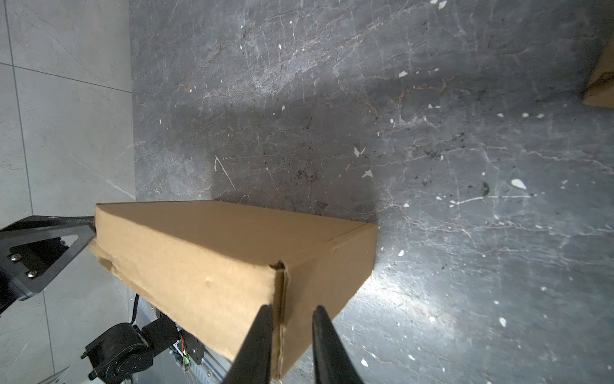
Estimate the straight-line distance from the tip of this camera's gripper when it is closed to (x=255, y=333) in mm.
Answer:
24

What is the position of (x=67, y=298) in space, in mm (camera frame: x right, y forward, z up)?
(-608, 579, -269)

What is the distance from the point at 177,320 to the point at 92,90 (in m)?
0.662

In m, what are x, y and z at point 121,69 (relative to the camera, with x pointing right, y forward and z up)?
(-0.455, 0.570, 0.304)

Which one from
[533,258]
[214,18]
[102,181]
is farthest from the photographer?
[102,181]

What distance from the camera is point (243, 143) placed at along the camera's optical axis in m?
0.324

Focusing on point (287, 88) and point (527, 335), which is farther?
point (287, 88)

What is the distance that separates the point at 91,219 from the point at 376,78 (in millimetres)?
353

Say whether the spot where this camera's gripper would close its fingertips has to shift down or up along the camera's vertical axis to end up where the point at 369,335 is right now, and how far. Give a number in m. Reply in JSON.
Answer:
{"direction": "down", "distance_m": 0.100}

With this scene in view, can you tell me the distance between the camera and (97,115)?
551 millimetres

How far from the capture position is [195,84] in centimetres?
37.7

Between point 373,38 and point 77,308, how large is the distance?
2.961 feet

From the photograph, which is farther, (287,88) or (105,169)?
(105,169)

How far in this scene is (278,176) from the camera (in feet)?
0.959

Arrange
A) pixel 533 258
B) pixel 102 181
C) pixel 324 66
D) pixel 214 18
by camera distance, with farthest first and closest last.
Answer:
pixel 102 181 > pixel 214 18 > pixel 324 66 > pixel 533 258

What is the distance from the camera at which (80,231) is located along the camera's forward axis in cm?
24.2

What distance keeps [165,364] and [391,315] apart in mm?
644

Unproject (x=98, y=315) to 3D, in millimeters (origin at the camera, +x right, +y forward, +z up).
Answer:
(-583, 645, -347)

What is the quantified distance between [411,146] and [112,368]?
56.2 centimetres

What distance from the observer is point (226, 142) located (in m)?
0.346

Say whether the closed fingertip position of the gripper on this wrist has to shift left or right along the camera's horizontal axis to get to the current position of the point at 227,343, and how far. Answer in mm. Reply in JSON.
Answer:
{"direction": "left", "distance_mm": 32}

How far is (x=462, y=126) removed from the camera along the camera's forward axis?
0.577 feet

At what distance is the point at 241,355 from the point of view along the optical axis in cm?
6.5

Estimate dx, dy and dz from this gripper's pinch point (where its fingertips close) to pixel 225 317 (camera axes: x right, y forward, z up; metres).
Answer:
(-0.032, 0.012, -0.007)

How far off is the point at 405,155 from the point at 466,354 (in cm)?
17.3

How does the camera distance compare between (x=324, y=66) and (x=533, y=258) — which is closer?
(x=533, y=258)

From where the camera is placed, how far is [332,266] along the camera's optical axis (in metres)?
0.124
